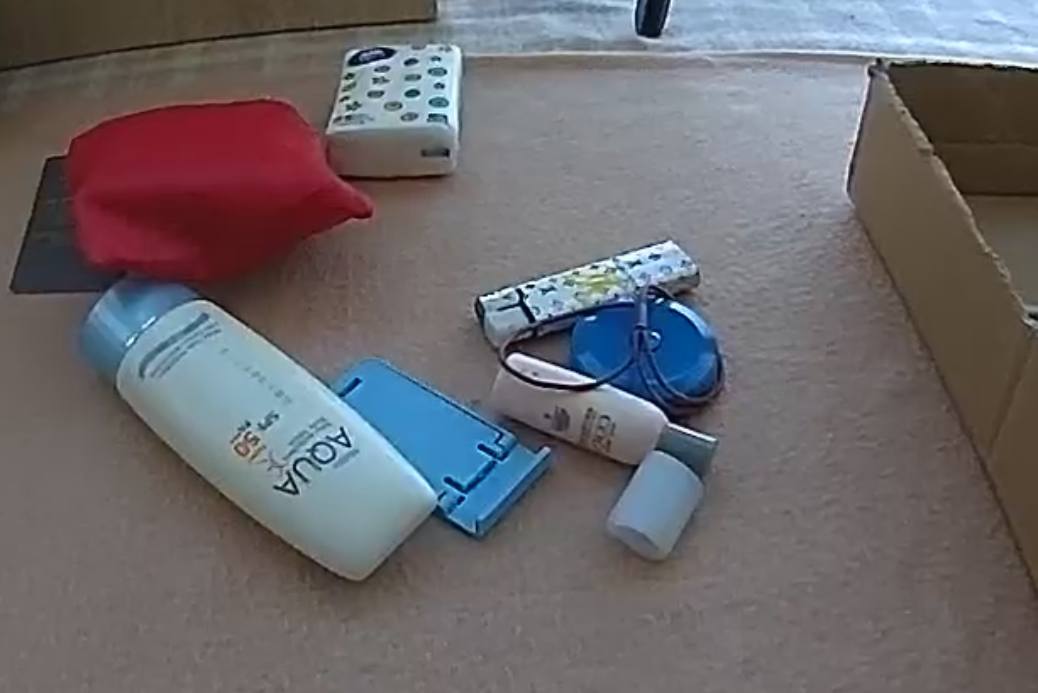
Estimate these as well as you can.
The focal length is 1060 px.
Shifting the white AQUA sunscreen bottle at (270, 443) which way, right or left in the camera view, would widen the horizontal gap between it and the small pink-and-white tube at (583, 426)?
Left
Which way does the red pouch at (202, 188) slide in the picture if it's pulled away from the small pink-and-white tube at (583, 426), left or right?
Left
As the camera sees it, on which side, right or left, is the red pouch at (202, 188) free to be touched without a sideways swipe also catching the dotted tissue pack at (400, 112)?
Left
If something struck the white AQUA sunscreen bottle at (270, 443) on its left as seen in the photo, would the white AQUA sunscreen bottle at (270, 443) move toward the middle or the edge of the frame?
The middle
